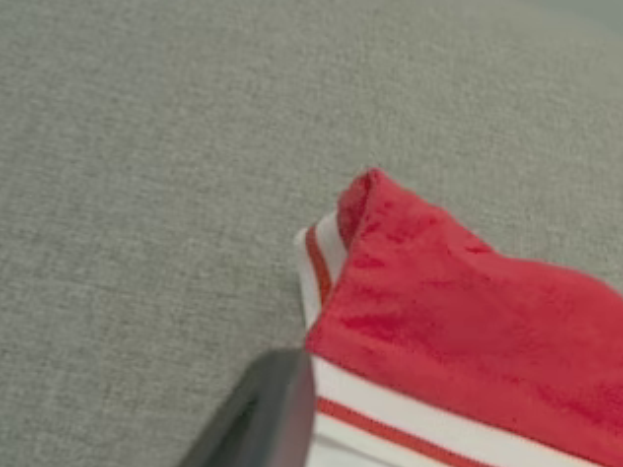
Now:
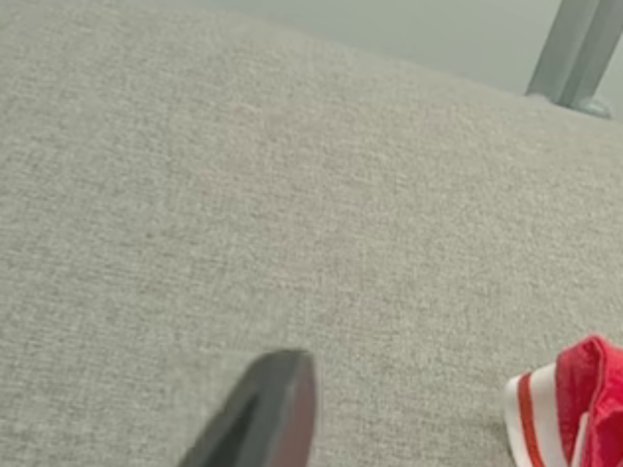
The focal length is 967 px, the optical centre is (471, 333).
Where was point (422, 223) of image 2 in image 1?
[616, 169]
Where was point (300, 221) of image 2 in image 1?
[503, 161]
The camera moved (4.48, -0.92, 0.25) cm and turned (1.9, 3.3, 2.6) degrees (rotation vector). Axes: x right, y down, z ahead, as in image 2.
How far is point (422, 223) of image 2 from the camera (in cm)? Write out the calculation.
In image 1: (616, 169)
Lens distortion: small
With the camera's turn undone = (616, 169) rotated by (-1.9, -3.3, -2.6) degrees = (552, 198)
Disparity in x = 552 - 422 = 130 px
Pixels from centre = 552 - 471 = 81 px
Depth = (focal length * move right - pixels from centre * move ahead) / disparity = (967 * 4.48 - 81 * 0.25) / 130 = (4332.16 - 20.25) / 130 = 4311.91 / 130 = 33.2 cm
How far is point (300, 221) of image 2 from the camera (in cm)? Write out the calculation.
In image 1: (503, 161)
Lens distortion: small
With the camera's turn undone = (503, 161) rotated by (-1.9, -3.3, -2.6) degrees = (440, 194)
Disparity in x = 440 - 300 = 140 px
Pixels from centre = 440 - 471 = -31 px
Depth = (focal length * move right - pixels from centre * move ahead) / disparity = (967 * 4.48 - (-31) * 0.25) / 140 = (4332.16 - (-7.75)) / 140 = 4339.91 / 140 = 31.0 cm
